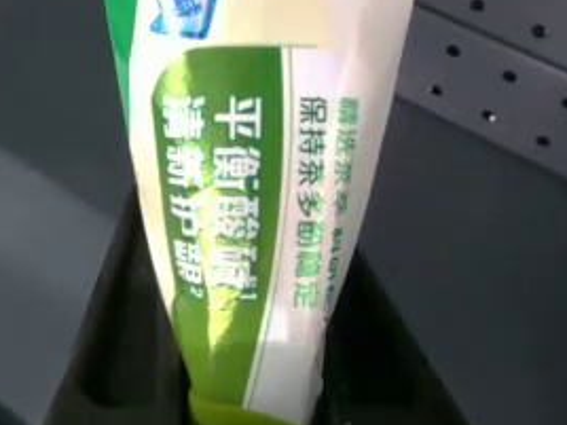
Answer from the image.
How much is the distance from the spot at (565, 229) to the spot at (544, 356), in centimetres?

5.7 centimetres

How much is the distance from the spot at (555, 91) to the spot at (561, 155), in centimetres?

3.1 centimetres

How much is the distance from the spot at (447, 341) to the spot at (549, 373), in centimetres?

3.7 centimetres

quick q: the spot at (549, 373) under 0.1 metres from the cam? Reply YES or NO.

NO

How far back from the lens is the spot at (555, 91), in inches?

11.6 inches

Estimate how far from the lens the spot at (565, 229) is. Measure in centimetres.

30.7 centimetres

